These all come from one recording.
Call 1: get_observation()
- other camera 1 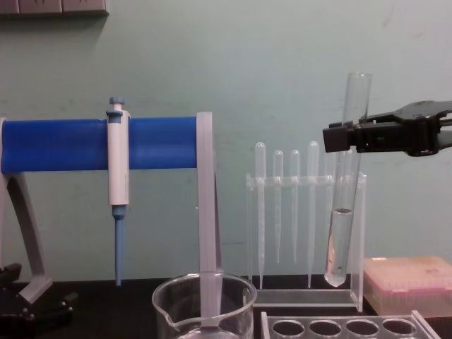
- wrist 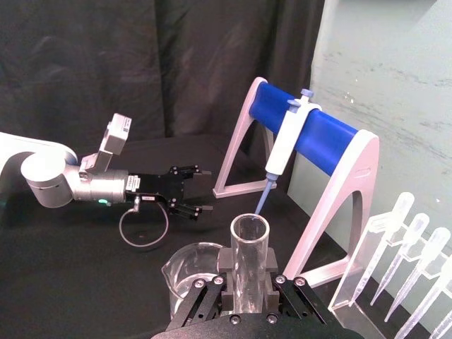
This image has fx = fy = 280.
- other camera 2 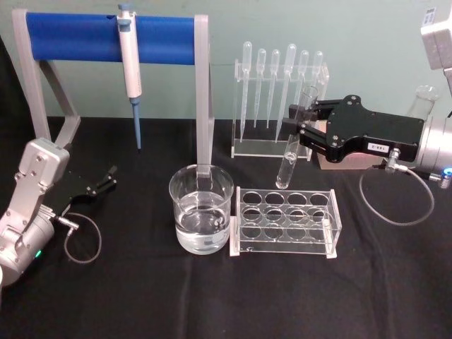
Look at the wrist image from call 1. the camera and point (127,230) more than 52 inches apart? nope
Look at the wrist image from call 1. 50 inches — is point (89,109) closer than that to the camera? yep
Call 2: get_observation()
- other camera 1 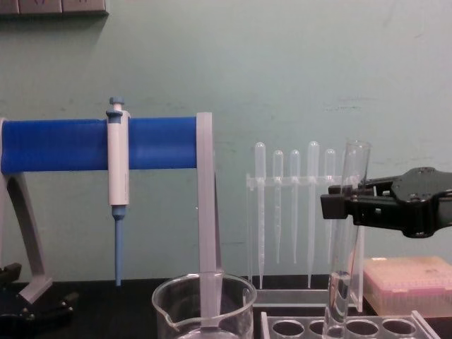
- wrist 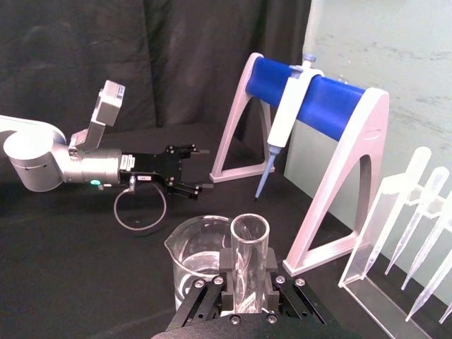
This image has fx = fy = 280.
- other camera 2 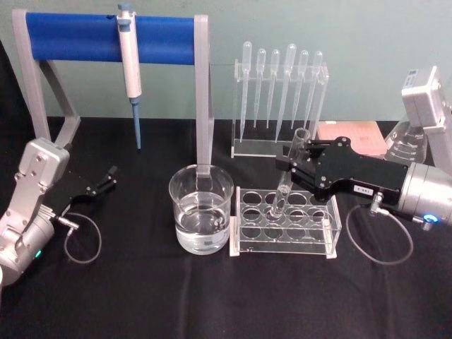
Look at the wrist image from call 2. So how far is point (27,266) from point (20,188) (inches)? Roughly 8.9 inches in a straight line.
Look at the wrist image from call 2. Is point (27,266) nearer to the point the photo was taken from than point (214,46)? yep
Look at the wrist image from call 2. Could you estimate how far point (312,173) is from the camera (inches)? Depth: 39.9 inches.
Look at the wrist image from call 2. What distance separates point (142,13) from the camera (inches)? About 28.0 inches.
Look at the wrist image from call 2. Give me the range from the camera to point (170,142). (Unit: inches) Estimated at 31.5 inches.
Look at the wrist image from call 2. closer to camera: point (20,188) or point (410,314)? Point (410,314) is in front.
